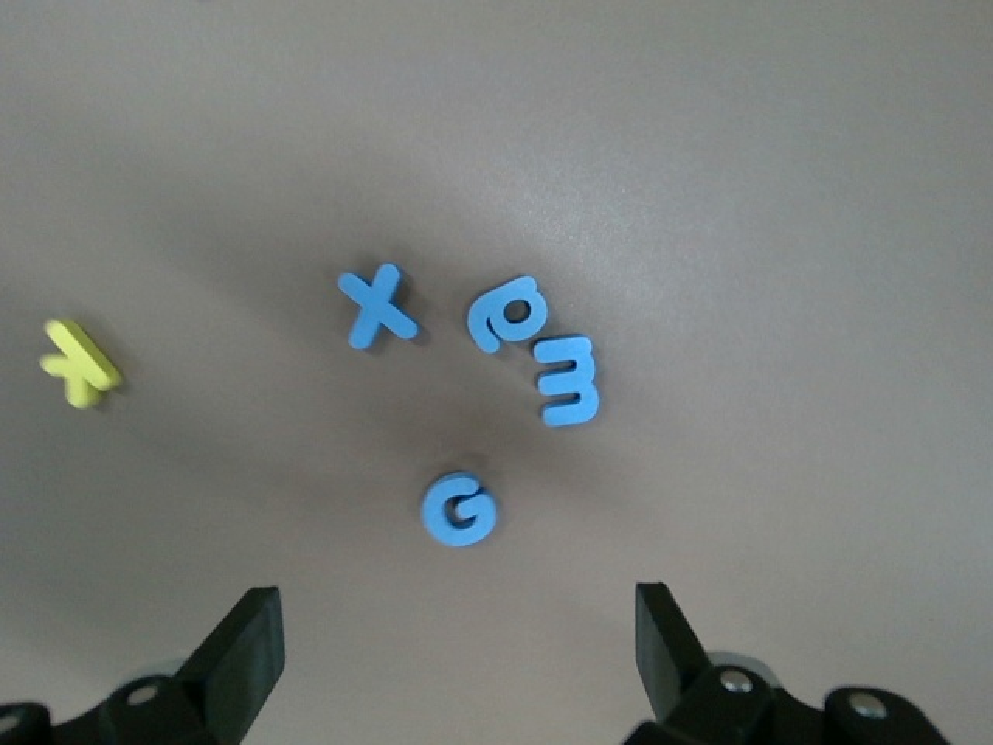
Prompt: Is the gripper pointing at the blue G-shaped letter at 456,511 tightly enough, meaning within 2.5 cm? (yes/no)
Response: yes

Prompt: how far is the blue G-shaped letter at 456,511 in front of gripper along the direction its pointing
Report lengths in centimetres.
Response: 10.1 cm

